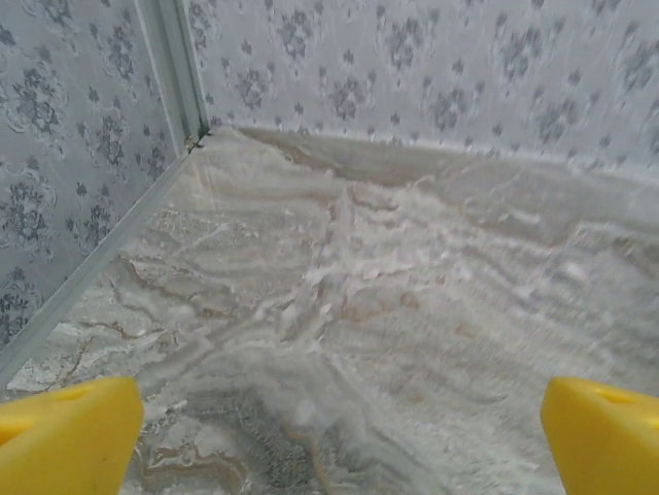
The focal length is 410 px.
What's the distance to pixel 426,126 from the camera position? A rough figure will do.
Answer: Approximately 47 centimetres.
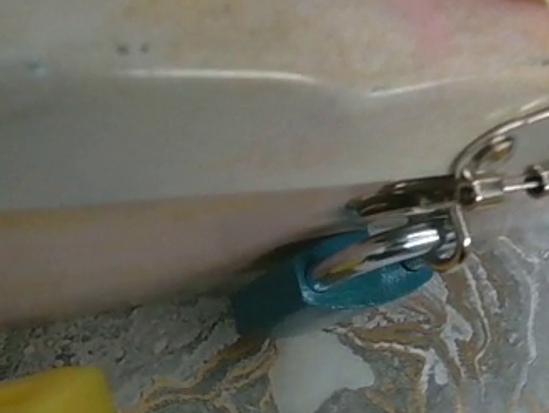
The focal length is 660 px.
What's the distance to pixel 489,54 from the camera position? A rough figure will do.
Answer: Approximately 5 centimetres.
